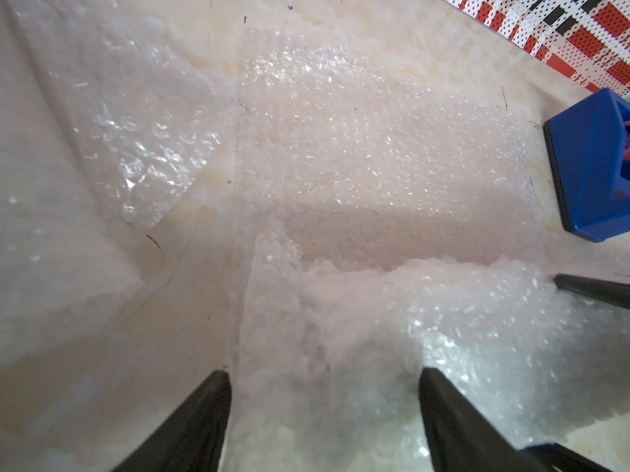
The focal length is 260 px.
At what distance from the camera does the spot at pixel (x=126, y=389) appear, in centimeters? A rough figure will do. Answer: 12
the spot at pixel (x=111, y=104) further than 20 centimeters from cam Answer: no
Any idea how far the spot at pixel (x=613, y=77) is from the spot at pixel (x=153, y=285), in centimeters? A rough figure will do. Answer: 78
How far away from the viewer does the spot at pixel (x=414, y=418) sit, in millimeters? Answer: 95
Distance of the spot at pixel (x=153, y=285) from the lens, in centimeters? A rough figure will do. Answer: 14
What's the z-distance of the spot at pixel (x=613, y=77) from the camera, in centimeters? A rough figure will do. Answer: 47
